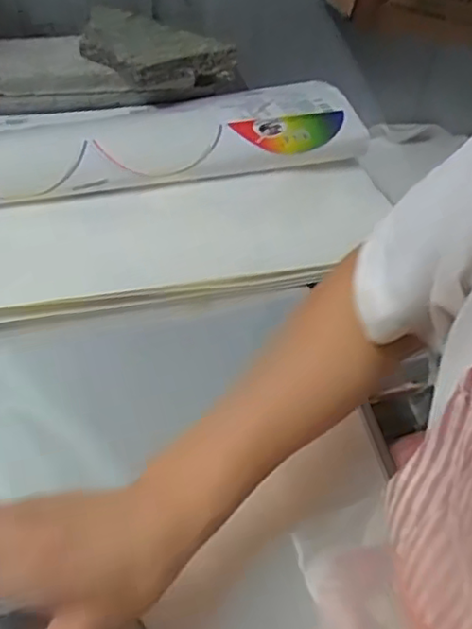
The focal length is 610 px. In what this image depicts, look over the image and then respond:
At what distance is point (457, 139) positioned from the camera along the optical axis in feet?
3.88

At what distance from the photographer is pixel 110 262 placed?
0.68 m

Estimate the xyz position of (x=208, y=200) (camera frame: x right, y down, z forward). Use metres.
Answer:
(-0.033, -0.135, 0.708)

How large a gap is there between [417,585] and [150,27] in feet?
2.25

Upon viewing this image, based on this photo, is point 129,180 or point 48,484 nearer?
point 48,484

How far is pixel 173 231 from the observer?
69.7cm

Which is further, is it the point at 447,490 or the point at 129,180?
the point at 129,180

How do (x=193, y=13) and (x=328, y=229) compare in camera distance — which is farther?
(x=193, y=13)

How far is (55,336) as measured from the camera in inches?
22.74

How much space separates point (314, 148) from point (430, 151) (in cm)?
55.8

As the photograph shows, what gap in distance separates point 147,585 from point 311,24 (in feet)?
3.36

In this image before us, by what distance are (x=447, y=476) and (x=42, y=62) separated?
2.239 feet

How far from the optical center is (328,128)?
0.73m

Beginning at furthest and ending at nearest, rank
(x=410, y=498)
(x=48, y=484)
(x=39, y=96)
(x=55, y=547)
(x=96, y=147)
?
(x=39, y=96) → (x=96, y=147) → (x=48, y=484) → (x=410, y=498) → (x=55, y=547)

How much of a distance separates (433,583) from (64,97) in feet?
2.20

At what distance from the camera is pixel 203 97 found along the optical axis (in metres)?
0.80

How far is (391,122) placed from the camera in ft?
3.73

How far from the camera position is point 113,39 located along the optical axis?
74.1 centimetres

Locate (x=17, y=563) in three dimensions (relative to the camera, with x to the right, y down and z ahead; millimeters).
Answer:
(-104, 117, 291)

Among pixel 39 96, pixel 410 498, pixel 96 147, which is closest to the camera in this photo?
pixel 410 498

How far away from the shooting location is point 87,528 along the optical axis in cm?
31.4

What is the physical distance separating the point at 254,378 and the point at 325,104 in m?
0.47

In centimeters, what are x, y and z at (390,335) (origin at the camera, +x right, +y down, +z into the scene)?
(9.4, 1.2, 39.3)
